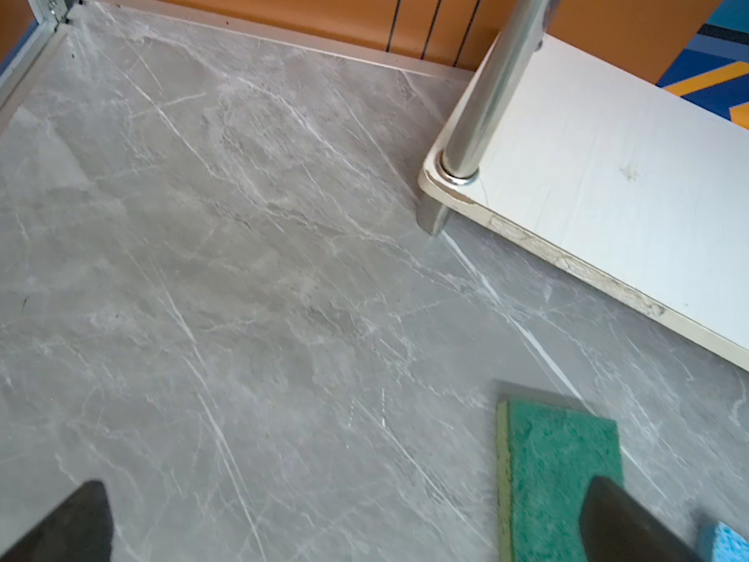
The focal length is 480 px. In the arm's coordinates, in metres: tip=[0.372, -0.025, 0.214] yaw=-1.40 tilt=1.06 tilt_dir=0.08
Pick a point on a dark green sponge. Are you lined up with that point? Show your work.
Dark green sponge: at (559, 447)
Where the gripper would land if lowered vertically: (286, 555)
Offset right in the image ≈ 0.158 m
Offset up in the image ≈ 0.049 m
Image right, in the arm's axes = (cos(yaw), sin(yaw)) = (cos(-1.40), sin(-1.40)) = (0.170, -0.985)
Image up, in the arm's axes = (-sin(yaw), cos(yaw)) = (0.985, 0.170)
Move = offset right * image right + offset up * image up = 0.158 * (0.170, -0.985) + 0.049 * (0.985, 0.170) = (0.075, -0.147) m
Target = tip + move = (0.372, -0.025) + (0.075, -0.147) = (0.447, -0.172) m
Distance to move = sqrt(0.075^2 + (-0.147)^2) = 0.165 m
Lined up (within 0.02 m)? 0.165 >= 0.02, so no
